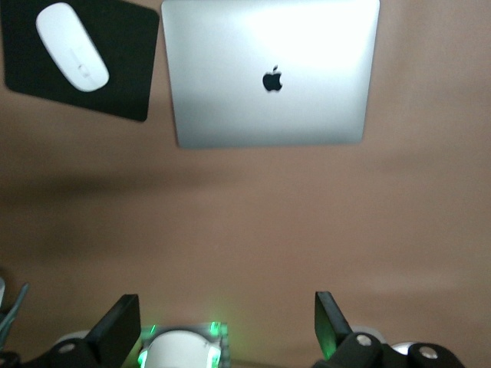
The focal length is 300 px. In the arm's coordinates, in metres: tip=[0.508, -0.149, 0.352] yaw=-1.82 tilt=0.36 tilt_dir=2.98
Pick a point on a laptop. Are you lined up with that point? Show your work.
Laptop: at (266, 72)
Spot straight below the gripper: (233, 133)
Gap right in the picture ~ 0.052 m
Gap up in the picture ~ 0.093 m
Picture right, in the arm's axes = (cos(yaw), sin(yaw)) = (cos(-1.82), sin(-1.82)) = (-0.247, -0.969)
Picture up, in the arm's axes = (-sin(yaw), cos(yaw)) = (0.969, -0.247)
Move = gap right * picture right + gap up * picture up = 0.052 * (-0.247, -0.969) + 0.093 * (0.969, -0.247) = (0.077, -0.073) m
Goal = tip + move = (0.508, -0.149) + (0.077, -0.073) = (0.585, -0.222) m
Distance to move = sqrt(0.077**2 + (-0.073)**2) = 0.106 m
Lined up (within 0.02 m)? 0.106 >= 0.02, so no
